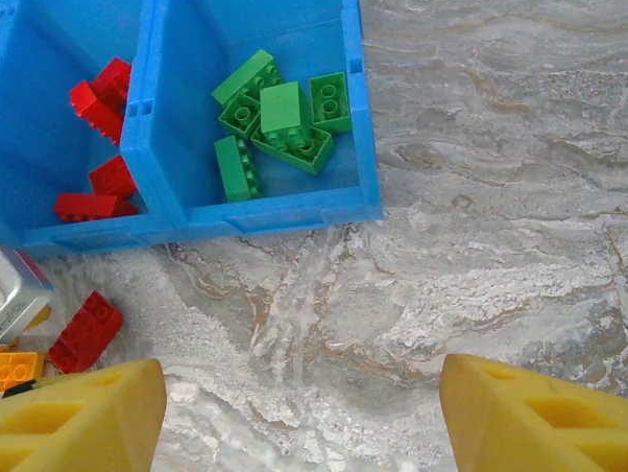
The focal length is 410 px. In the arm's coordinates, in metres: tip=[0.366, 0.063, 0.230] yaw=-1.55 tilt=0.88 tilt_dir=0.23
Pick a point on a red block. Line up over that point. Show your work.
Red block: pixel (85, 338)
Spot straight below the gripper: (378, 392)
Offset right in the image ≈ -0.231 m
Offset up in the image ≈ 0.045 m
Image right, in the arm's axes = (cos(yaw), sin(yaw)) = (cos(-1.55), sin(-1.55)) = (0.021, -1.000)
Image up, in the arm's axes = (-sin(yaw), cos(yaw)) = (1.000, 0.021)
Move = offset right * image right + offset up * image up = -0.231 * (0.021, -1.000) + 0.045 * (1.000, 0.021) = (0.040, 0.232) m
Target = tip + move = (0.366, 0.063) + (0.040, 0.232) = (0.406, 0.295) m
Length of the move = sqrt(0.040^2 + 0.232^2) = 0.235 m
Already lined up (within 0.02 m)? 0.235 >= 0.02, so no
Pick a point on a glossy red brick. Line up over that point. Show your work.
Glossy red brick: pixel (111, 180)
Spot straight below the gripper: (378, 392)
Offset right in the image ≈ -0.223 m
Offset up in the image ≈ 0.185 m
Image right, in the arm's axes = (cos(yaw), sin(yaw)) = (cos(-1.55), sin(-1.55)) = (0.021, -1.000)
Image up, in the arm's axes = (-sin(yaw), cos(yaw)) = (1.000, 0.021)
Move = offset right * image right + offset up * image up = -0.223 * (0.021, -1.000) + 0.185 * (1.000, 0.021) = (0.180, 0.227) m
Target = tip + move = (0.366, 0.063) + (0.180, 0.227) = (0.546, 0.290) m
Length of the move = sqrt(0.180^2 + 0.227^2) = 0.290 m
Already lined up (within 0.02 m)? 0.290 >= 0.02, so no
